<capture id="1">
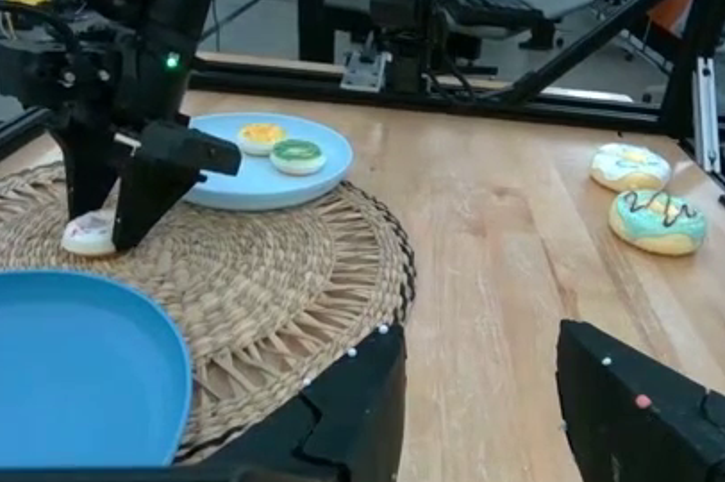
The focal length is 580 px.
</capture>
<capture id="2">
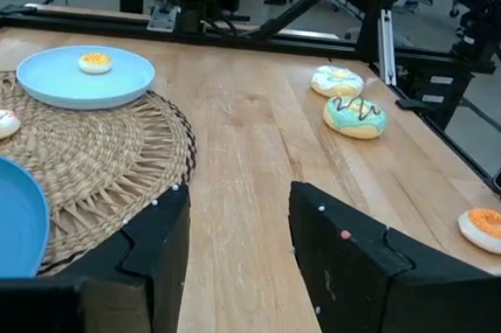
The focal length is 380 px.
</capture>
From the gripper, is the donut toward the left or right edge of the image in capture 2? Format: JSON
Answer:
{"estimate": "right"}
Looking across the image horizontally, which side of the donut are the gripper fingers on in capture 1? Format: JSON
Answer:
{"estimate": "right"}
